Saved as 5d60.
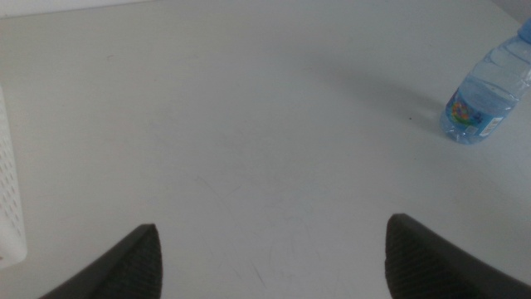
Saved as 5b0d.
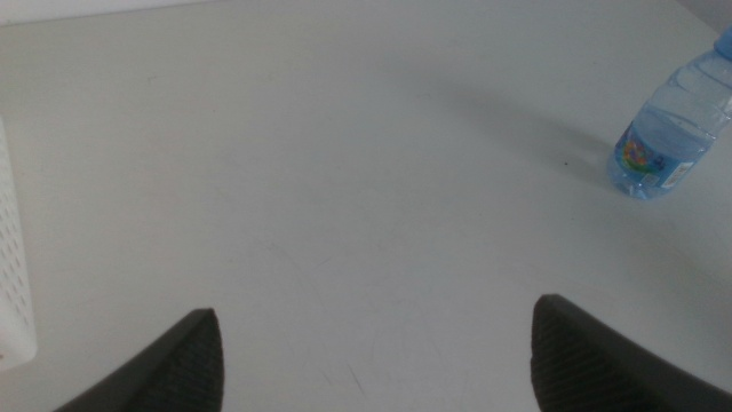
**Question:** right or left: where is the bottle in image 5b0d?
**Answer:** right

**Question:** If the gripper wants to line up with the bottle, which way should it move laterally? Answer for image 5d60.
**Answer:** right

